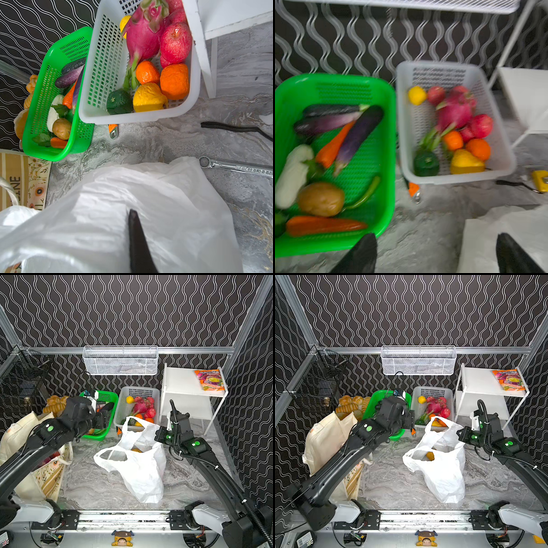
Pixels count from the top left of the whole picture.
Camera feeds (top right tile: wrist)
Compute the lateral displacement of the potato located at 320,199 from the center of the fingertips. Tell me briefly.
22.6 centimeters to the left, roughly.
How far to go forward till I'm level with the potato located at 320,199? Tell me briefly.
About 20.8 centimeters along the axis.
